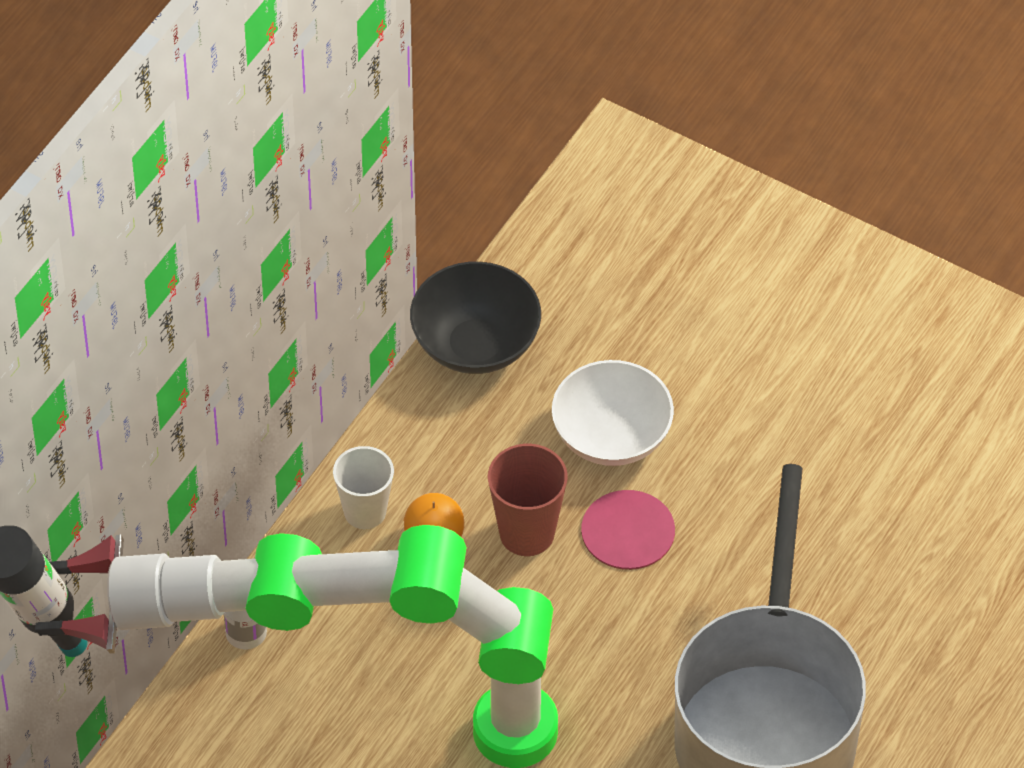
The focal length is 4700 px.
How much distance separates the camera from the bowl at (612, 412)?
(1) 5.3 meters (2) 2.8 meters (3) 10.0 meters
(1) 5.3 meters
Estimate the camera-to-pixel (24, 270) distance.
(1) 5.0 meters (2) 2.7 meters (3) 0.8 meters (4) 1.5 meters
(1) 5.0 meters
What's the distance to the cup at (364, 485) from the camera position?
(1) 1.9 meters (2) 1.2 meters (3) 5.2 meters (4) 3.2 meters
(3) 5.2 meters
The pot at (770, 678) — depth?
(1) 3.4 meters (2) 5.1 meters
(2) 5.1 meters
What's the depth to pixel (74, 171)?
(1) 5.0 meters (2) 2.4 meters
(1) 5.0 meters
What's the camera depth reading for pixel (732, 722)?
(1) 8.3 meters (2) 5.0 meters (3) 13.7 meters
(2) 5.0 meters
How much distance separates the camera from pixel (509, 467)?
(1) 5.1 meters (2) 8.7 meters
(1) 5.1 meters
